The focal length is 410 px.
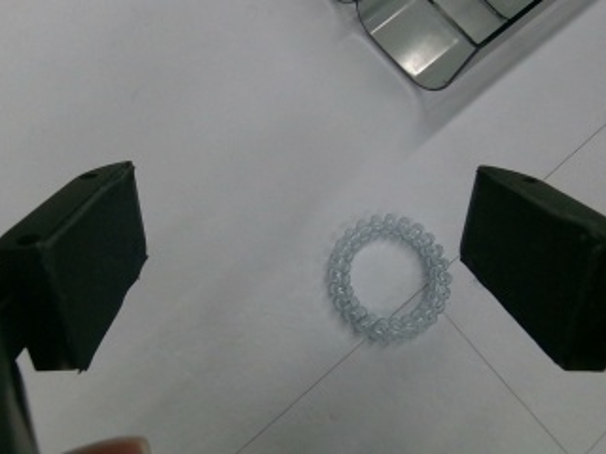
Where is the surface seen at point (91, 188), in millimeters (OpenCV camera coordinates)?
(-44, -8, 82)

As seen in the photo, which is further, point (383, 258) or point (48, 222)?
point (383, 258)

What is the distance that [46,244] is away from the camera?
0.208ft

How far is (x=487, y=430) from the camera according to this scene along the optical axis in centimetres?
17.4

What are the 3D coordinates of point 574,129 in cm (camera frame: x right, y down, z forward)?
(13.1, -4.7, 20.6)

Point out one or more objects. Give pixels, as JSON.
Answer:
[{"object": "ring", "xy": [387, 279]}]

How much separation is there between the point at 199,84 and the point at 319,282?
109 millimetres

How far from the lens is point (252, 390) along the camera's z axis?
0.551 ft

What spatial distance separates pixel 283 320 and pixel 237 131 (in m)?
0.088

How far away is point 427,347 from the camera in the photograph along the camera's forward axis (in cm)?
17.9

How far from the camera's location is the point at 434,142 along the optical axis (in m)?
0.197

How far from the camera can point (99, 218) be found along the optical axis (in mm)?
80

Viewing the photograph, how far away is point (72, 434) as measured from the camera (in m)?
0.158

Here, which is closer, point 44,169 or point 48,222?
point 48,222

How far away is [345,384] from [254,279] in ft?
0.191

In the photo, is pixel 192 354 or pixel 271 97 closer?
pixel 192 354

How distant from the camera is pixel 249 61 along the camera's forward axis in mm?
197

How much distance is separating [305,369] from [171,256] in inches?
2.95
